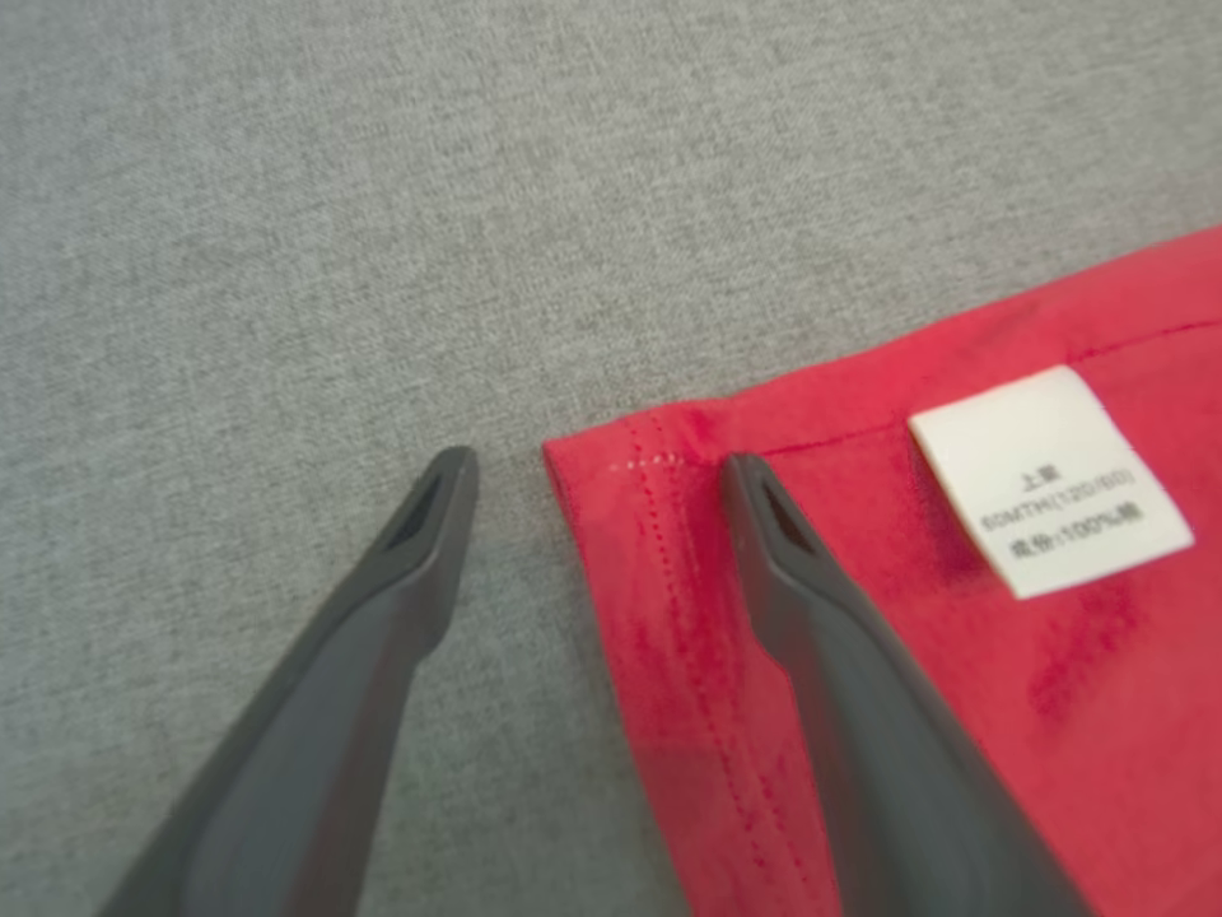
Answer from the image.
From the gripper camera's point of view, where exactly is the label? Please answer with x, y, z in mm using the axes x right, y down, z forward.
(72, 12, 89)
